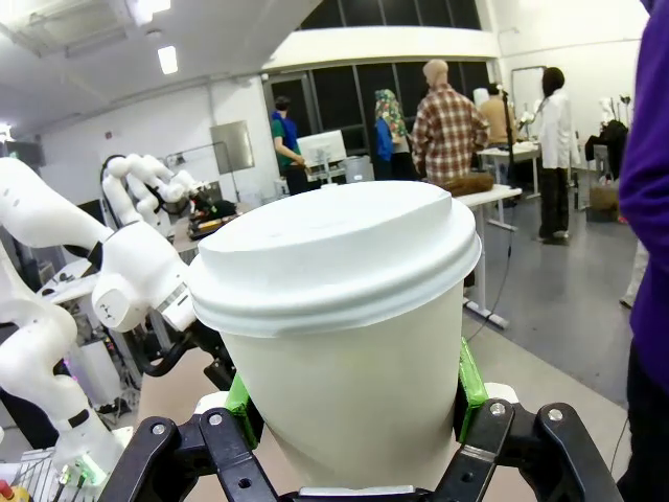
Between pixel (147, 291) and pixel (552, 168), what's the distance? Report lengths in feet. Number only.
12.4
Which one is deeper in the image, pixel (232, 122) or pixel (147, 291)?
pixel (232, 122)
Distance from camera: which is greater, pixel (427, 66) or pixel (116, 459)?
pixel (427, 66)
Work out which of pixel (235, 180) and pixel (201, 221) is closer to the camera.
pixel (201, 221)
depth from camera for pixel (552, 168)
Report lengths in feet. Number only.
10.7
